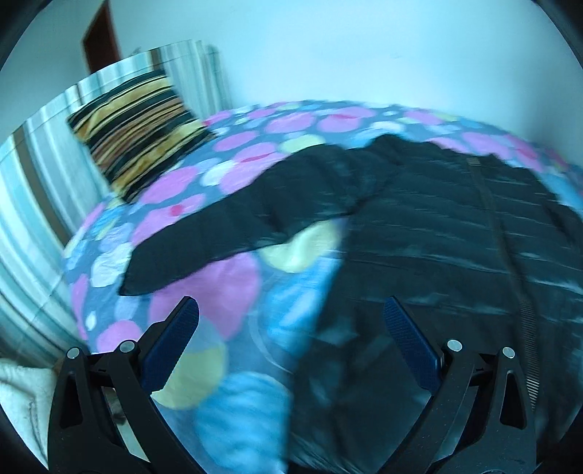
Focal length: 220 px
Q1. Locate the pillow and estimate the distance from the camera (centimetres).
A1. 139,131, 50.8 cm

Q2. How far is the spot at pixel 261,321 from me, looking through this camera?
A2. 20.9 cm.

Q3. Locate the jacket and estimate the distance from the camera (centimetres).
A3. 419,233, 21.7 cm

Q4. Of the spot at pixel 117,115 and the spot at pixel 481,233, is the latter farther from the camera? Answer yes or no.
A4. no

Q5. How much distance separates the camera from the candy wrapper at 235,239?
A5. I can't answer that: there isn't a candy wrapper in the photo.

